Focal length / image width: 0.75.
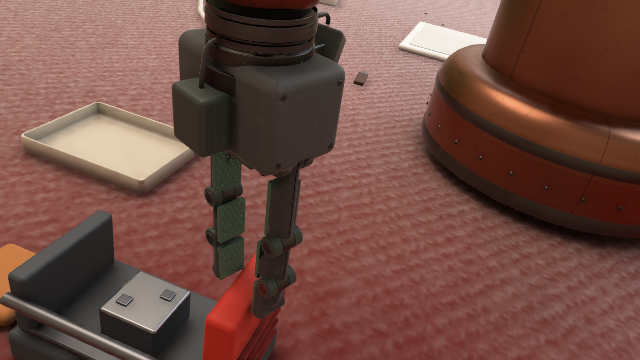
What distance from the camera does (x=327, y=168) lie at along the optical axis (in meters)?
0.88

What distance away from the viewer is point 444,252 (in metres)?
0.72

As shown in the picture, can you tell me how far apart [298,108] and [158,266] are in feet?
1.34

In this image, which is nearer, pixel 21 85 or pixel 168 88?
pixel 21 85

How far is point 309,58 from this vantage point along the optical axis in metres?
0.28

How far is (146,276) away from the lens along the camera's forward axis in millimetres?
480

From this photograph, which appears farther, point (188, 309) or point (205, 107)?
point (188, 309)

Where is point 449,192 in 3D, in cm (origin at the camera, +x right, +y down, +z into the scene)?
(23.5, 2.3, 88.2)

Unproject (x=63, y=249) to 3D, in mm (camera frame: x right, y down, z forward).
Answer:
(-237, 64, 449)

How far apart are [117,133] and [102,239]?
1.273 feet

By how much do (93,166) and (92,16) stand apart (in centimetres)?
84.2

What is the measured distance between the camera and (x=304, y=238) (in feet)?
2.27

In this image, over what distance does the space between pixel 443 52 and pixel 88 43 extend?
42.50 inches

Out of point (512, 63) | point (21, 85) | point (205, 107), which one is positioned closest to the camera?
point (205, 107)

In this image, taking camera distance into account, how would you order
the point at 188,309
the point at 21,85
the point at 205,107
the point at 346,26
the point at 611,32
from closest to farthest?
the point at 205,107 → the point at 188,309 → the point at 611,32 → the point at 21,85 → the point at 346,26

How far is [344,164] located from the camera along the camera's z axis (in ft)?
2.95

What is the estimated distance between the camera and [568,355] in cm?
59.3

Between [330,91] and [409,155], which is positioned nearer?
[330,91]

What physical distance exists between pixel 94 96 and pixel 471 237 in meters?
0.75

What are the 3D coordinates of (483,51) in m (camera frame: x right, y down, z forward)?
(0.321, -0.253, 0.954)

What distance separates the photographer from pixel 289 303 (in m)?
0.58

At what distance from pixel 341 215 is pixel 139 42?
2.668 feet

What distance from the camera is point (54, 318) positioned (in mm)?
409
